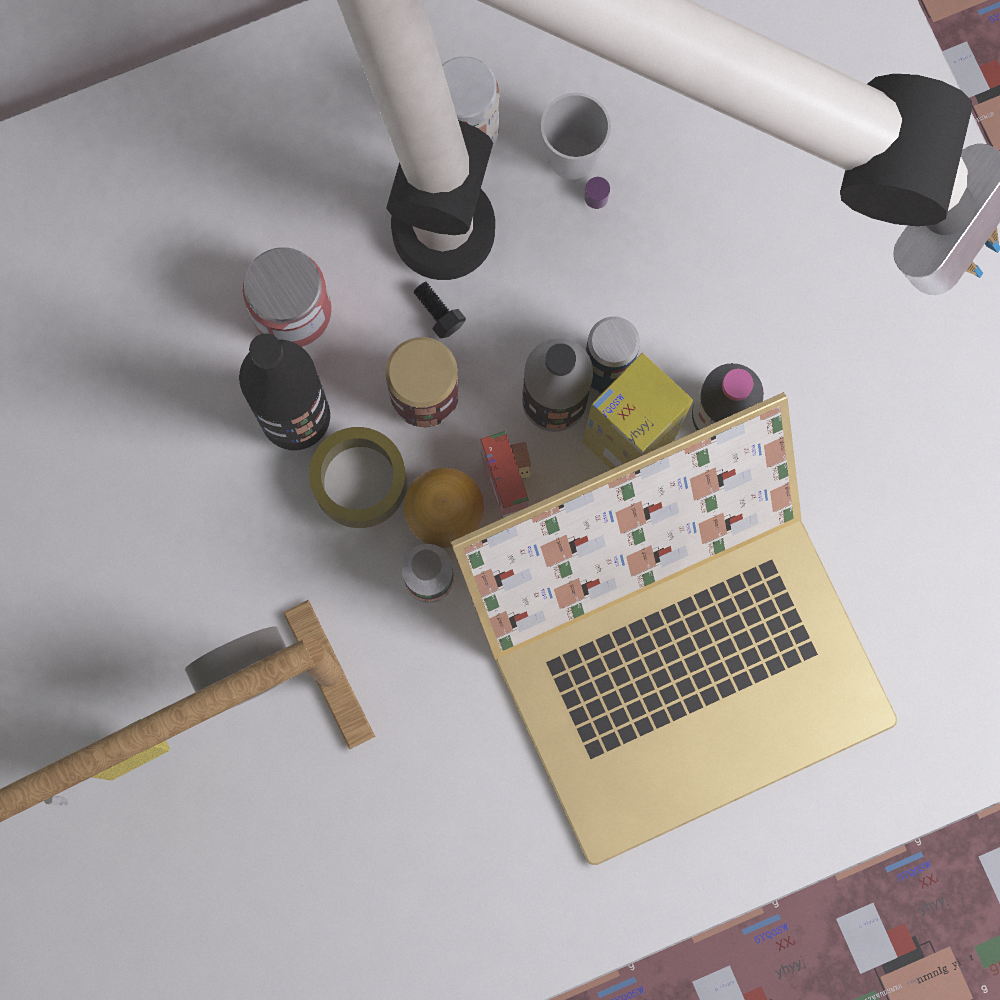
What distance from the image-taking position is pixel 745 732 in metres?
2.14

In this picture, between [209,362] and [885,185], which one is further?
[209,362]

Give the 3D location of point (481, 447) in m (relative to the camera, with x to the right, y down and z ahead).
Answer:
(-0.019, -0.055, 2.147)

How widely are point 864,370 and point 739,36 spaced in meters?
0.74

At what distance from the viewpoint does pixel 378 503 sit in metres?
2.14

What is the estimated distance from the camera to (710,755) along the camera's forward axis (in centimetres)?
213.7

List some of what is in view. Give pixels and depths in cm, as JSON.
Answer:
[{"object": "cup", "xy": [574, 133], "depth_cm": 224.9}]

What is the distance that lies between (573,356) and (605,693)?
0.37m

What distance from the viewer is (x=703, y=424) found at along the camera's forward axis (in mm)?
2158

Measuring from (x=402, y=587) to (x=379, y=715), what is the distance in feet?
0.45

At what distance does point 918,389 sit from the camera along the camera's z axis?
221.5cm

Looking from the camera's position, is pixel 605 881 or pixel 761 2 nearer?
pixel 605 881

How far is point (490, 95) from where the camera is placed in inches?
83.50

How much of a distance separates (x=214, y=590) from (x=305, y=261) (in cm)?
36.0

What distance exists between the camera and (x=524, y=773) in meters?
2.14

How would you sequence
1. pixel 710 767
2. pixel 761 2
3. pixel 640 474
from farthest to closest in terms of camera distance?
pixel 761 2
pixel 710 767
pixel 640 474

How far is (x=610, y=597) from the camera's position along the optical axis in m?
2.15

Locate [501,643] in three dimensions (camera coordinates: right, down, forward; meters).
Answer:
(0.002, 0.149, 2.132)
